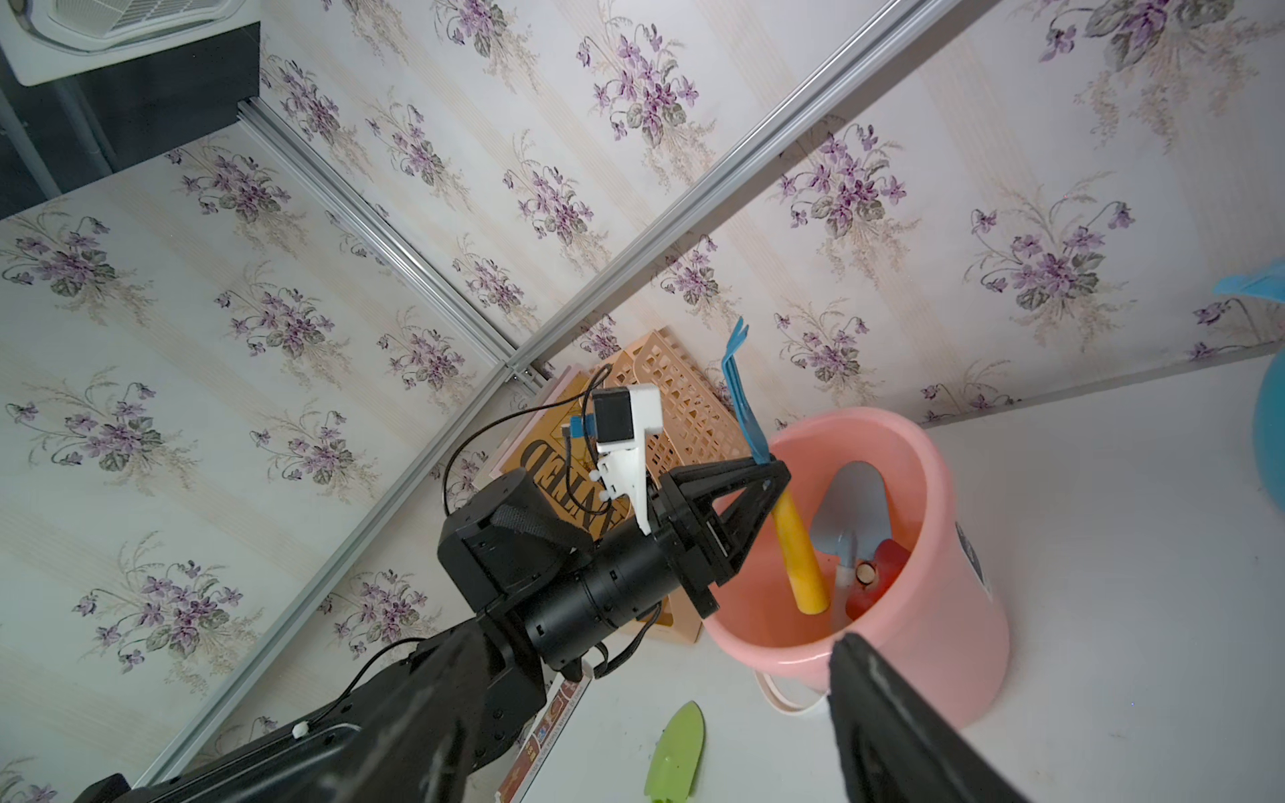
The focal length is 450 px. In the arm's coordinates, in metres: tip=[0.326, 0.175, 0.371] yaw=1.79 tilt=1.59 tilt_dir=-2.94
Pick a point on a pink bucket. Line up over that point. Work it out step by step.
Pink bucket: pixel (934, 626)
Going straight down, the gripper lands: below the image
Error right in the image ≈ 0.028 m
Error up in the image ≈ 0.139 m
Image right, in the arm's axes = (cos(yaw), sin(yaw)) = (cos(1.79), sin(1.79)) = (-0.217, 0.976)
Image up, in the arm's axes = (-sin(yaw), cos(yaw)) = (-0.976, -0.217)
Move = error right × image right + error up × image up = 0.028 × (-0.217, 0.976) + 0.139 × (-0.976, -0.217) = (-0.142, -0.003) m
Goal = tip + move = (0.326, 0.175) + (-0.142, -0.003) = (0.184, 0.172) m
Distance to move = √((-0.142)² + (-0.003)²) = 0.142 m
Lined up before moving (within 0.02 m)? 0.142 ≥ 0.02, so no
